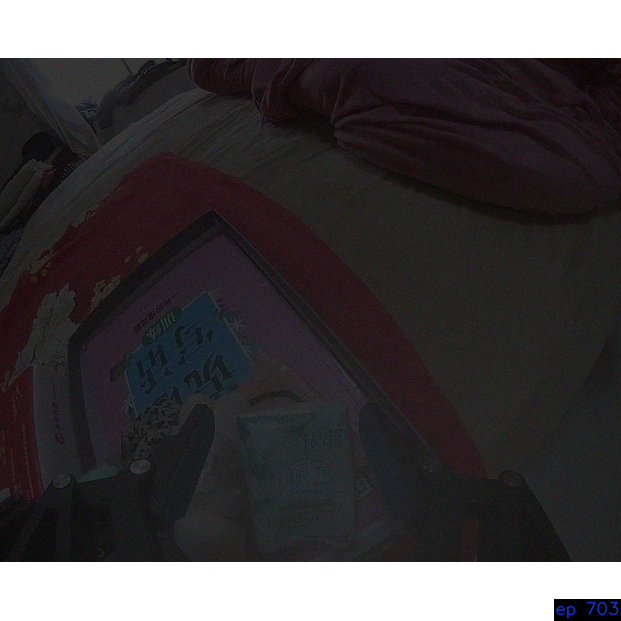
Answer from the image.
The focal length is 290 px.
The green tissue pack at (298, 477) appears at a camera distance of eleven centimetres.
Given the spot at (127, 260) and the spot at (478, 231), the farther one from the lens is the spot at (127, 260).
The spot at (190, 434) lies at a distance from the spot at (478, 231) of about twenty-six centimetres.
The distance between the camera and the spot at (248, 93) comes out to sixty-seven centimetres.
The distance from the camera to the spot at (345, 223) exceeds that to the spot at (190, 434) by seventeen centimetres.
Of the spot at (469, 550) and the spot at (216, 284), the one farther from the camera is the spot at (216, 284).
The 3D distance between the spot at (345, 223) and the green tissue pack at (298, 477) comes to twenty-two centimetres.
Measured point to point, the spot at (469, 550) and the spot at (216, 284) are thirty centimetres apart.
